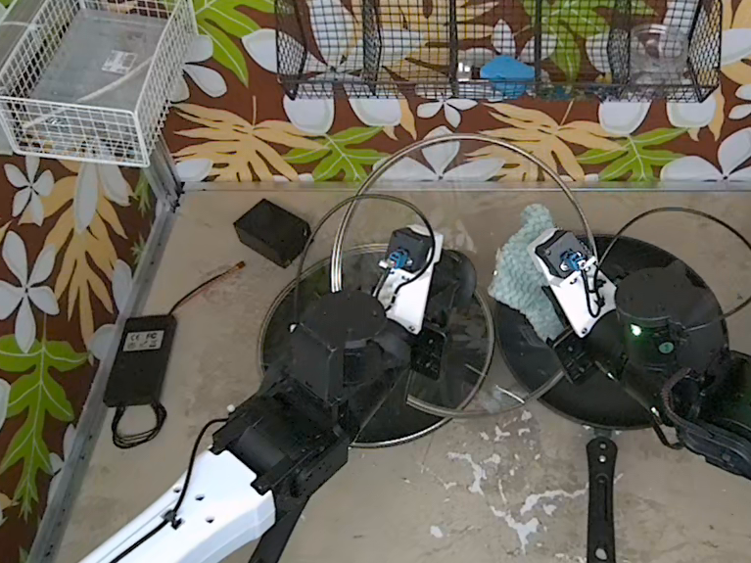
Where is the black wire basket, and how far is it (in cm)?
(510, 23), 102.0 cm
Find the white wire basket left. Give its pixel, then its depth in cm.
(89, 65), 87.1 cm
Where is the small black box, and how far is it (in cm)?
(280, 239), 110.0 cm
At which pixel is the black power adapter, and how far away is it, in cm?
(142, 362), 100.1 cm
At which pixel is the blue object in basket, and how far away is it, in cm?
(510, 74), 95.2 cm
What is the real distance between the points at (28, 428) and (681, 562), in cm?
81.1
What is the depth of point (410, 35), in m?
1.004
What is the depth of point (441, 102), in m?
1.147
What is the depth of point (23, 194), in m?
0.870
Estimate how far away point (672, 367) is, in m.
0.530
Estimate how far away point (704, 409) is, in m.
0.533
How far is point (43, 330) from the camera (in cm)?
91.2
